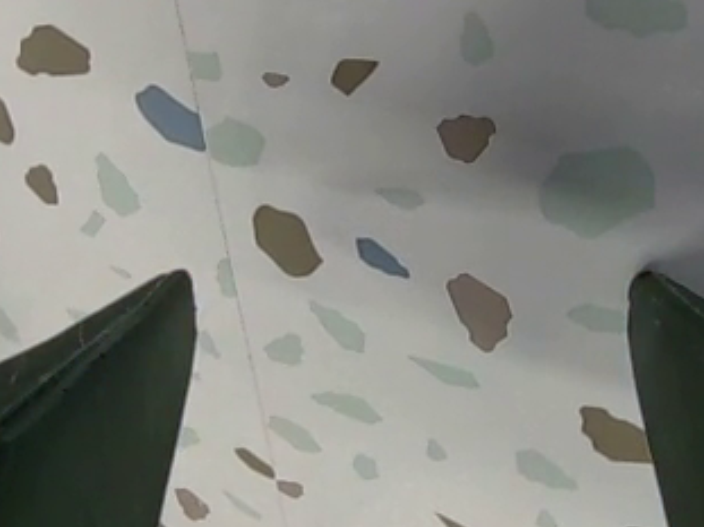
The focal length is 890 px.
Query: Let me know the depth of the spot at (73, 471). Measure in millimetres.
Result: Roughly 101 millimetres from the viewpoint.
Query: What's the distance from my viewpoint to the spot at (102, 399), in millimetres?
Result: The camera is 108 millimetres from the spot at (102, 399).
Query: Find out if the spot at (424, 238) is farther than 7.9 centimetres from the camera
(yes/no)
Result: yes
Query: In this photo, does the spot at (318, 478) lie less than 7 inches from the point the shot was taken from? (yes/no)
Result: no
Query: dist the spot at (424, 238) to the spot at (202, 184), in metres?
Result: 0.046 metres
